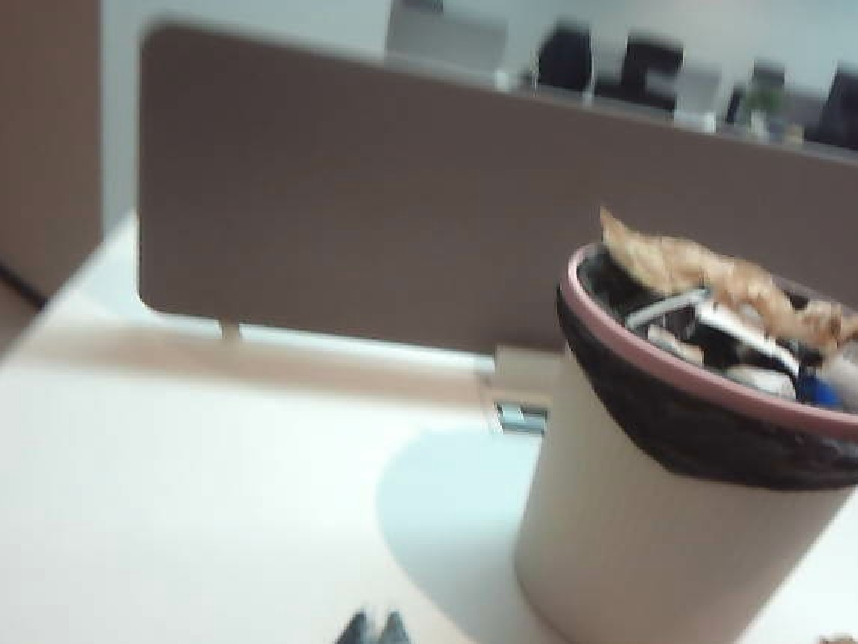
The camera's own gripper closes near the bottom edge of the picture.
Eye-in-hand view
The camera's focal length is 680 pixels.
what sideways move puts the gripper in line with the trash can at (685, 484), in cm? Just about 15.1 cm right.
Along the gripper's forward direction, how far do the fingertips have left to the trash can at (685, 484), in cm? 26.4 cm from the fingertips.
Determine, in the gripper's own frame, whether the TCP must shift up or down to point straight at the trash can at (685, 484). You'd move down.
